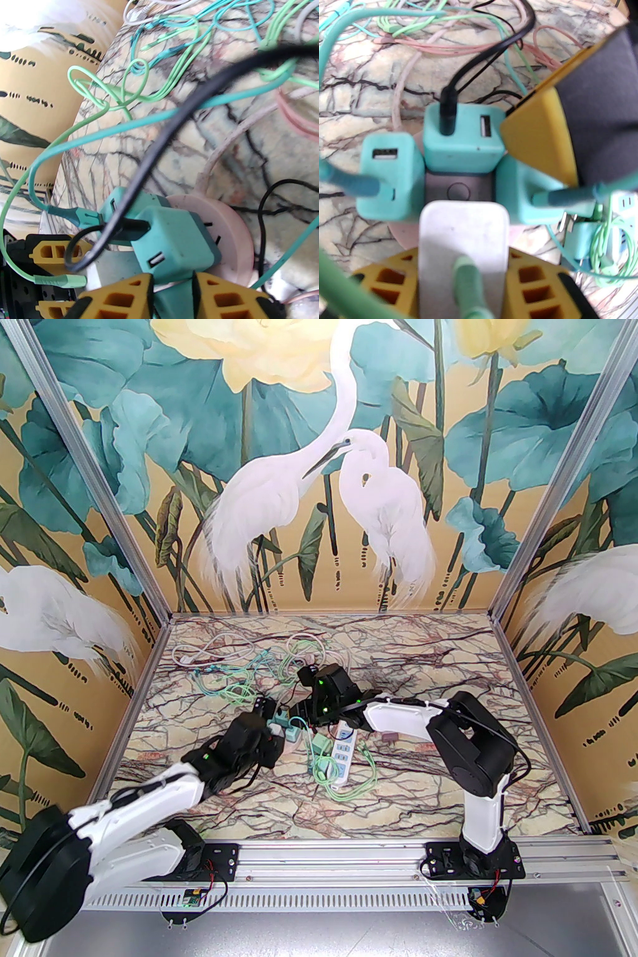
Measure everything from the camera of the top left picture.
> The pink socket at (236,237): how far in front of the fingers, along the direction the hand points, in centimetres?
2.6 cm
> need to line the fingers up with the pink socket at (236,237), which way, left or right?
Right
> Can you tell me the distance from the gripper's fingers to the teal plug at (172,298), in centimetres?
2.0 cm
